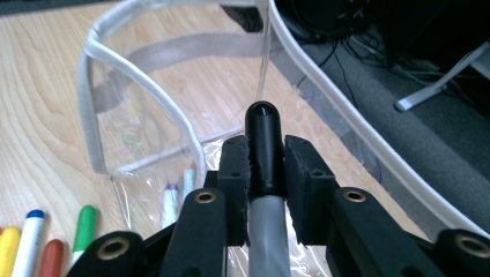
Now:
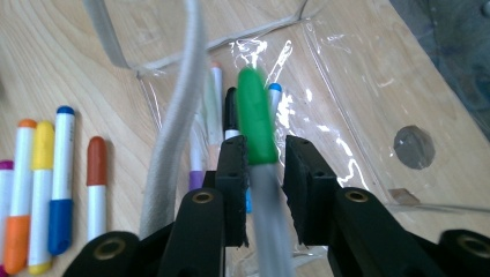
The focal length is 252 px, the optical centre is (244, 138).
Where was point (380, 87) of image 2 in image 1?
hidden
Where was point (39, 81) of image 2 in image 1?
[13, 187]
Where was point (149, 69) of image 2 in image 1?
[122, 172]
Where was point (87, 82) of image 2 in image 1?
[61, 186]
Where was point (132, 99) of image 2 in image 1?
[103, 199]
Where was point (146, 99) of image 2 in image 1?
[117, 199]
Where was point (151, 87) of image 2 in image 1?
[123, 186]
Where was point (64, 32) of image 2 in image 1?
[46, 143]
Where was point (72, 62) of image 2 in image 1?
[49, 168]
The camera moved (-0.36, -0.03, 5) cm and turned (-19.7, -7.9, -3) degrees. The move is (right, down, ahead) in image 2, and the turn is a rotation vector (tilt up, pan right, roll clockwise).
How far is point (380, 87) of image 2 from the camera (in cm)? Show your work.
Match in image 1: hidden, so can't triangulate
Estimated depth: about 29.2 cm
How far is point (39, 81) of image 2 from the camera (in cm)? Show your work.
Match in image 1: (13, 187)
Lens distortion: small
Corrected for the turn = (13, 187) rotated by (19.7, 7.9, 3) degrees = (70, 89)
Shift in x = 70 - 39 = 31 px
Pixels from centre = 70 - 244 = -174 px
Depth = (focal length * move right - pixels from centre * move ahead) / shift = (252 * (-0.36) - (-174) * 5) / 31 = (-90.72 - (-870)) / 31 = 779.28 / 31 = 25.1 cm
